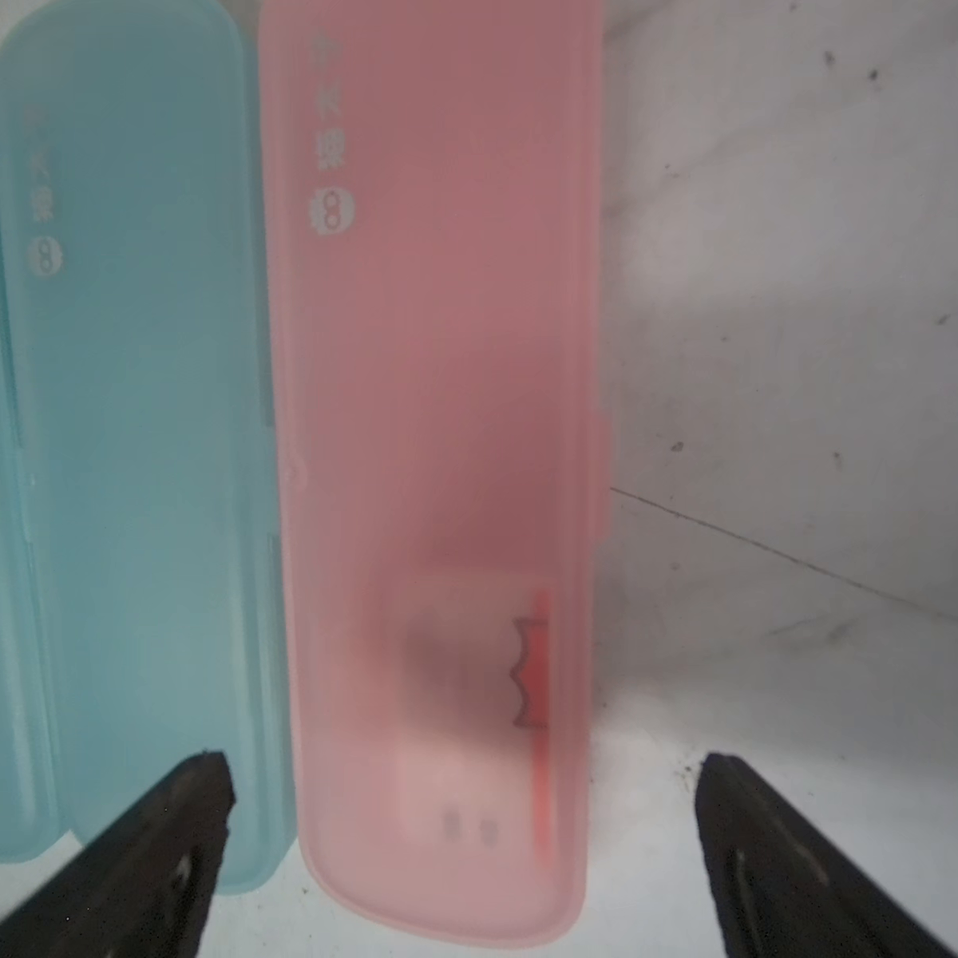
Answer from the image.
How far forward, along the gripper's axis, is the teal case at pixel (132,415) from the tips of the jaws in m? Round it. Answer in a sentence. Along the tool axis, the teal case at pixel (132,415) sits beyond the tool tip by 0.07 m.
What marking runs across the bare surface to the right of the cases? A thin dark line runs across it at a slant.
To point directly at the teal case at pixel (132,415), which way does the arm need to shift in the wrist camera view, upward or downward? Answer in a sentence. To face the teal case at pixel (132,415) head-on, the arm should shift in its camera frame up.
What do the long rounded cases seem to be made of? Translucent plastic
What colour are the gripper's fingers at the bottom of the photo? Black or dark grey
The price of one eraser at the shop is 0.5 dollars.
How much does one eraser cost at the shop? 0.5 dollars
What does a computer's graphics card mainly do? It processes and produces the images shown on the screen.
